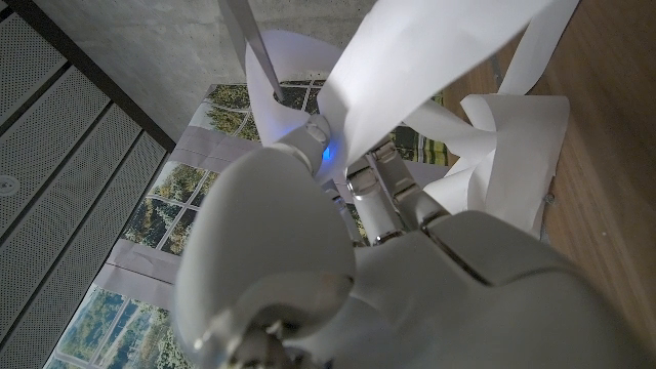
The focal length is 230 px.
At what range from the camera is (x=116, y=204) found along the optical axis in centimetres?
124.0

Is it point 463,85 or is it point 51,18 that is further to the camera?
point 51,18

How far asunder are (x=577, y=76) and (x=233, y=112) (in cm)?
85.7

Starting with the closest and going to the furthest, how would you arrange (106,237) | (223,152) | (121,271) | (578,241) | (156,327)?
(578,241) → (156,327) → (121,271) → (223,152) → (106,237)

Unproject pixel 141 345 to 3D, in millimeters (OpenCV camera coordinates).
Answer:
(-358, 284, 451)

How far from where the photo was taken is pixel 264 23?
31.07 inches

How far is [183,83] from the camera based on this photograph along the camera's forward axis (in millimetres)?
1093

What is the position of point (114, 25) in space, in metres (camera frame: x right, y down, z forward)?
(-0.826, -0.598, 0.902)

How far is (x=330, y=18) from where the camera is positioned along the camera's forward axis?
2.429ft

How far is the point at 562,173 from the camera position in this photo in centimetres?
25.2

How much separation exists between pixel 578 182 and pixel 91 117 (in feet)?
5.445

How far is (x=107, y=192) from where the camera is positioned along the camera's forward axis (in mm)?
1194

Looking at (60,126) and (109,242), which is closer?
(60,126)

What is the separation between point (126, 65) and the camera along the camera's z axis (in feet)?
3.468

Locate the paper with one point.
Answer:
[420,51]

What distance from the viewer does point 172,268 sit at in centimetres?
52.2

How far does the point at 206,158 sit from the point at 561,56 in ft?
2.542

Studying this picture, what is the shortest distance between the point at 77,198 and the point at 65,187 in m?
0.066
